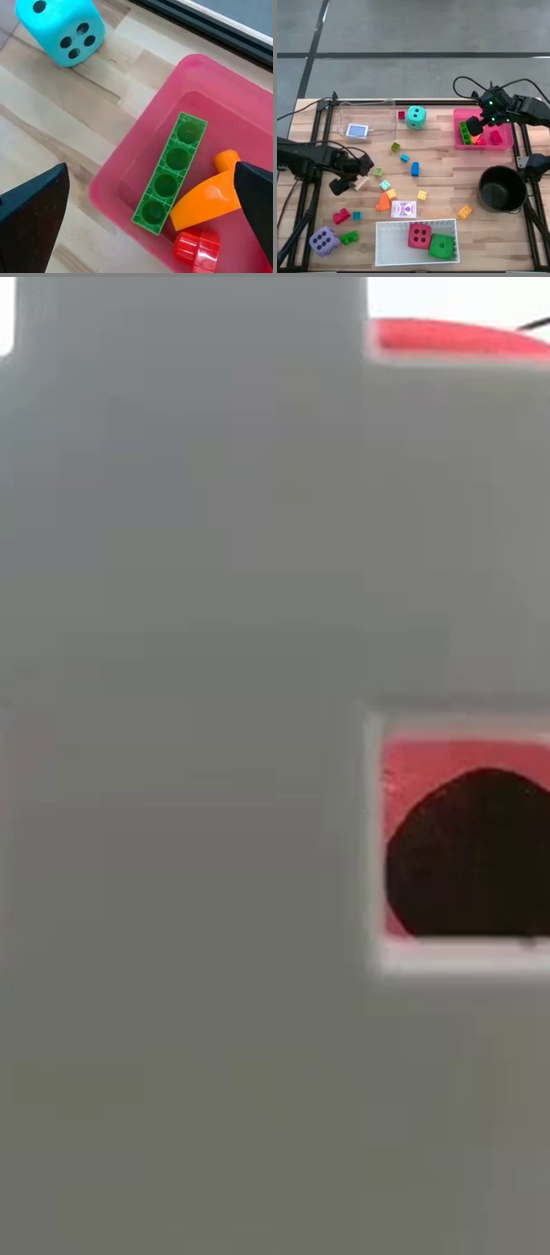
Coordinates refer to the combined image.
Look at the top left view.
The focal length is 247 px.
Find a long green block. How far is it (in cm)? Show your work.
Pixel: (170, 174)
Endpoints: (144, 228), (195, 117)
Apparent span = sqrt((195 - 144)^2 + (228 - 117)^2) = 122 px
Actual span: about 12.7 cm
Distance from the camera = focal length * actual span / apparent span = 247 * 12.7 / 122 = 25.7 cm
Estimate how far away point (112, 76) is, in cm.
33.4
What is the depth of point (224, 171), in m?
0.252
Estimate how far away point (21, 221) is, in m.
0.068
